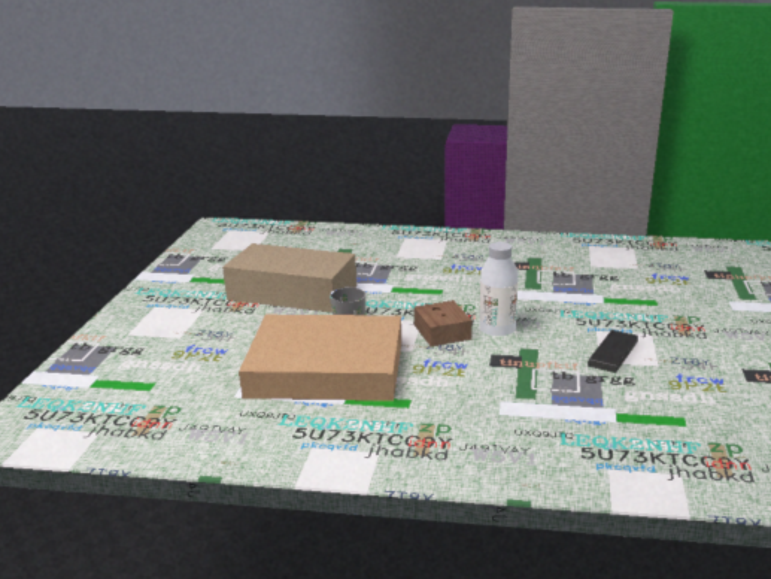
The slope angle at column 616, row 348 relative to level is 1 deg.
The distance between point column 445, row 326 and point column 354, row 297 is 15.7 centimetres.
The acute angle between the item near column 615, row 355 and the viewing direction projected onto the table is 32 deg.
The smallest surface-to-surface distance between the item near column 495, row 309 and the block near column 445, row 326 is 2.1 centimetres.
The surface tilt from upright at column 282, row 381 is 0 deg.
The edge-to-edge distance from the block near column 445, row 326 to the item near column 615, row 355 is 16.0 centimetres.
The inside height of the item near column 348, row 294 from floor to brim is 3.5 centimetres.
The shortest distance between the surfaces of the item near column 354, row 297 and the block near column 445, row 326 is 6.7 centimetres.
